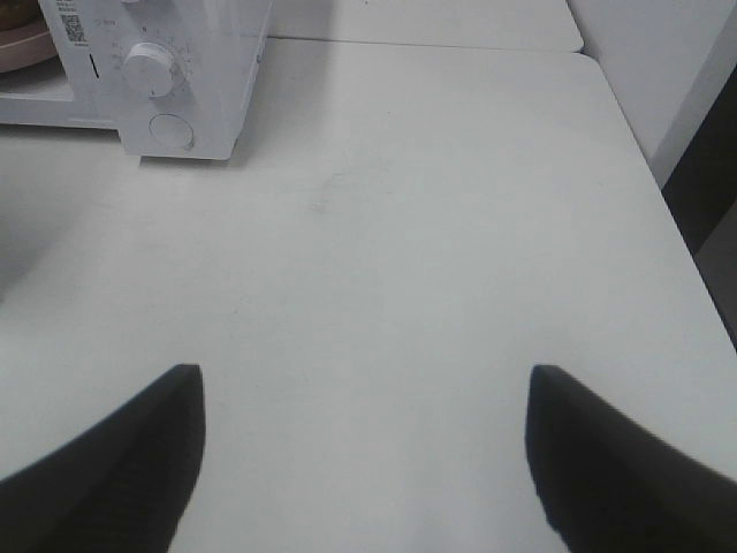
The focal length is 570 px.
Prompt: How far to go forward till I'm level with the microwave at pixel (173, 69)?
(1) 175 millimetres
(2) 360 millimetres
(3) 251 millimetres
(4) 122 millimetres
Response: (2) 360 millimetres

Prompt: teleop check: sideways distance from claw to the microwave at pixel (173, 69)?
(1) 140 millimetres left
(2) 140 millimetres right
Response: (1) 140 millimetres left

